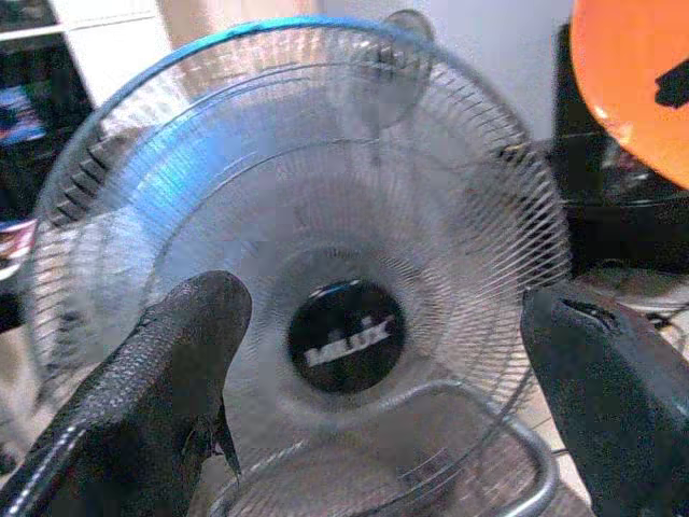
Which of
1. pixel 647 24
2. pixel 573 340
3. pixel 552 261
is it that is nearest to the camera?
pixel 573 340

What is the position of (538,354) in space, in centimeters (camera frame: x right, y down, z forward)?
(4.1, 2.0, 9.3)

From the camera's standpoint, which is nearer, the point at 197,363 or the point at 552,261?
the point at 197,363

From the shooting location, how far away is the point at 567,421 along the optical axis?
0.08 meters

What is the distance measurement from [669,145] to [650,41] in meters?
0.06

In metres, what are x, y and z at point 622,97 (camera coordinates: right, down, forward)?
(0.144, -0.085, 0.225)

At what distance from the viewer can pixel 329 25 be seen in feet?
0.84

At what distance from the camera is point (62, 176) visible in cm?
23.0

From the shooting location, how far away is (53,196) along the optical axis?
0.23 metres

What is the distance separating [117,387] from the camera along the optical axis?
60mm

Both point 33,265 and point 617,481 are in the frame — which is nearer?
point 617,481

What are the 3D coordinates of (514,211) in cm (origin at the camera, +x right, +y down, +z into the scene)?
(12.2, -3.5, 31.7)

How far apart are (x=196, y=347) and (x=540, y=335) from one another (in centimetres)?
6.9

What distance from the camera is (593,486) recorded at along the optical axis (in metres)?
0.08

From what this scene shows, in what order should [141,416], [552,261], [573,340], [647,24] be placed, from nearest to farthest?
[141,416] → [573,340] → [647,24] → [552,261]

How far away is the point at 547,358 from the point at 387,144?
0.714 feet

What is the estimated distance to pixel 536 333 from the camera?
9.4 centimetres

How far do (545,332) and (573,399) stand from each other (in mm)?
14

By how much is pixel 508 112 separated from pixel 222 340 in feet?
0.90

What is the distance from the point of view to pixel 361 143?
276 millimetres

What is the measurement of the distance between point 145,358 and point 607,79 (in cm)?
25.8

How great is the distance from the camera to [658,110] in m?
0.22

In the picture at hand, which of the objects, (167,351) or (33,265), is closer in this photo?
(167,351)
